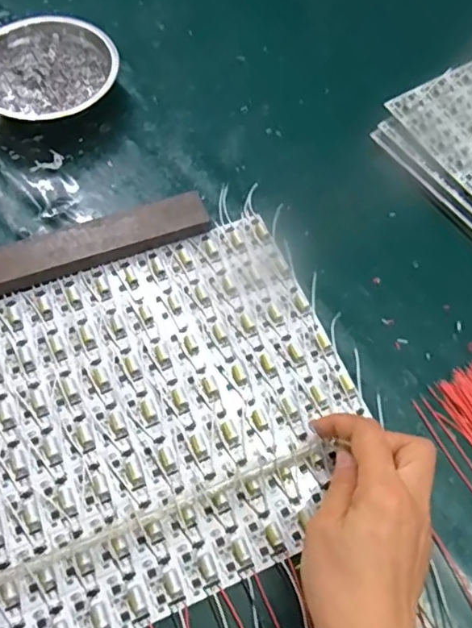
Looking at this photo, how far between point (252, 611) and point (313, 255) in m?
0.252

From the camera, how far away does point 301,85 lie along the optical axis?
537 mm

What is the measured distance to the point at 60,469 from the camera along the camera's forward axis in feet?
1.186

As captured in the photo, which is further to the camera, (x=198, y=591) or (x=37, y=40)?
(x=37, y=40)

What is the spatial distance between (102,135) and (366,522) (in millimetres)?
390

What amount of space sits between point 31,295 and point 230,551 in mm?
233

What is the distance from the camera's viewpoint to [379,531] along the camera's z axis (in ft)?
0.935

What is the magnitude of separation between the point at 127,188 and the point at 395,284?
0.236m

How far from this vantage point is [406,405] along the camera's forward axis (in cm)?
39.7

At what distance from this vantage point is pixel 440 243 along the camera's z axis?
1.503ft

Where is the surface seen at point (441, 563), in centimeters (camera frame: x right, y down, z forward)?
(12.7, 15.4, 35.2)

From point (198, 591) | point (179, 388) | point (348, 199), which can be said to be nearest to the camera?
point (198, 591)

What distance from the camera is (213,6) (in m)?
0.588

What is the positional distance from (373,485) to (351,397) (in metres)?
0.100

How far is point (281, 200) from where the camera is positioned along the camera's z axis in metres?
0.467

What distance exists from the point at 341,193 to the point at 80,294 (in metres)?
0.232

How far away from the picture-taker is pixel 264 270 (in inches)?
17.09

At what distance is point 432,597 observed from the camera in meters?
0.345

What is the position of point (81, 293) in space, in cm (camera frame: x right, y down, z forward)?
(-11.8, -1.5, 41.9)

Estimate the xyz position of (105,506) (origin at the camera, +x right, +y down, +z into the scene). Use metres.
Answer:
(-0.083, 0.123, 0.354)

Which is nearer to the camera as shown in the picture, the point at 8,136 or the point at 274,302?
the point at 274,302

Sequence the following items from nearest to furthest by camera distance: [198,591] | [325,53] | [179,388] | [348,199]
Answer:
1. [198,591]
2. [179,388]
3. [348,199]
4. [325,53]

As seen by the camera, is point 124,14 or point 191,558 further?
point 124,14
